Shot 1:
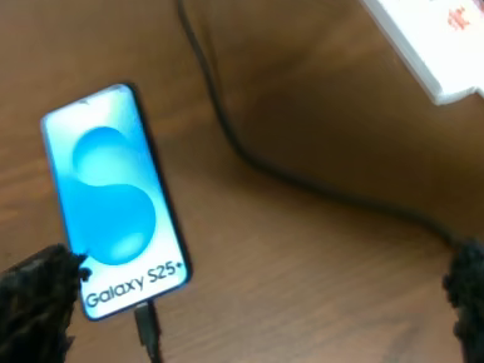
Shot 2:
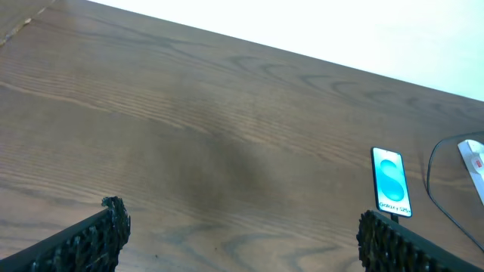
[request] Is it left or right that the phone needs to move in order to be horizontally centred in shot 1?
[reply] right
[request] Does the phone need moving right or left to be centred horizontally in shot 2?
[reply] left
